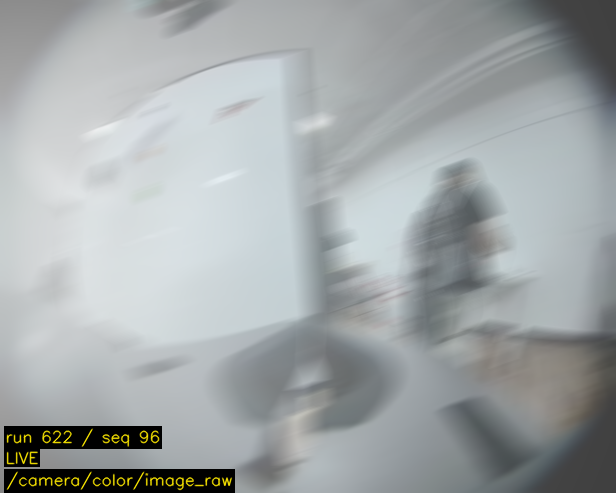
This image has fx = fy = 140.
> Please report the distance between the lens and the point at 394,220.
2.2 metres.
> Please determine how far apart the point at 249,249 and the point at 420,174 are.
2.6 metres.
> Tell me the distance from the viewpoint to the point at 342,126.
2.3 metres.
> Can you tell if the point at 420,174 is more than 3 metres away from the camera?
No.
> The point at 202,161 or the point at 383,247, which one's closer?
The point at 202,161.
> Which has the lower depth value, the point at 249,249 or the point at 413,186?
The point at 249,249.
